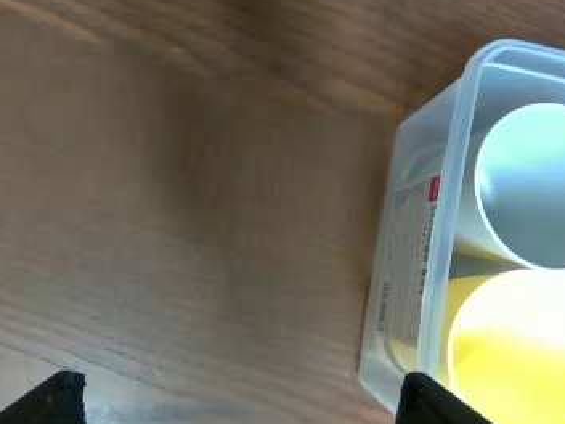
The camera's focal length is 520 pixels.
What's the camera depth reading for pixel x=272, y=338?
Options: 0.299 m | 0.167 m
0.299 m
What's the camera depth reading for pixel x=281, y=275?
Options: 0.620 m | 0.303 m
0.303 m
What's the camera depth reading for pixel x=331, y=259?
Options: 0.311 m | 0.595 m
0.311 m
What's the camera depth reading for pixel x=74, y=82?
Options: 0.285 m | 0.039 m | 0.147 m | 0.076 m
0.285 m
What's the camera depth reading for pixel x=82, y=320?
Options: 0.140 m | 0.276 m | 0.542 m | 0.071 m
0.276 m
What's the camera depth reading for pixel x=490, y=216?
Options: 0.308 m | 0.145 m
0.308 m
